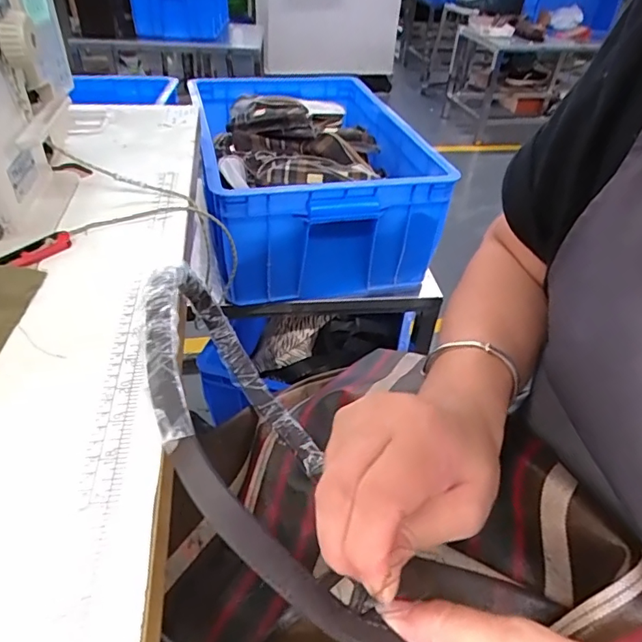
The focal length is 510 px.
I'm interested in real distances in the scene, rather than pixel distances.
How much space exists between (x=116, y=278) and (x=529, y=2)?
2.388m

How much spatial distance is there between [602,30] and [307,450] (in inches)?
105.71

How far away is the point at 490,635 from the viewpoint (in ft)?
0.644

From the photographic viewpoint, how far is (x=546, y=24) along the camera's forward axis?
7.187ft

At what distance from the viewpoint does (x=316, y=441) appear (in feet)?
1.262

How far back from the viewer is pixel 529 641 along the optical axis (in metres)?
0.191

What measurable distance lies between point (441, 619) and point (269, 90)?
99.1 centimetres

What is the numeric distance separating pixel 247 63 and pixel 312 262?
87.15 inches

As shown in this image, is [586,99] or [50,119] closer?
[586,99]

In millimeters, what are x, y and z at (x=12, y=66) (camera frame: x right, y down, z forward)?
(-261, -216, 428)

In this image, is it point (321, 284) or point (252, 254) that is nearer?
point (252, 254)

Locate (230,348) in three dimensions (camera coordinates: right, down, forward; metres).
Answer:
(-0.075, 0.023, 0.423)

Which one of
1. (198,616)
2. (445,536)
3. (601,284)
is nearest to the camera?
(445,536)

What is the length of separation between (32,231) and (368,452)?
374 millimetres

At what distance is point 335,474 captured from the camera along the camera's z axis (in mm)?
208

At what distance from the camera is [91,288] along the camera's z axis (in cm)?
41.5

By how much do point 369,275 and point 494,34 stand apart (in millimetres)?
1939

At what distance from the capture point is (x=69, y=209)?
1.507ft

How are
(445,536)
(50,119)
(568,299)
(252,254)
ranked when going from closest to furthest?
(445,536) < (568,299) < (50,119) < (252,254)

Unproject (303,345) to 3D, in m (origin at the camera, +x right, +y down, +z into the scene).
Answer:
(-0.030, 0.043, 0.881)

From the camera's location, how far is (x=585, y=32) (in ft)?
7.485

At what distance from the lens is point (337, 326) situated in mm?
1091

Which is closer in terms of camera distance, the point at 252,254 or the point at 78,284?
the point at 78,284
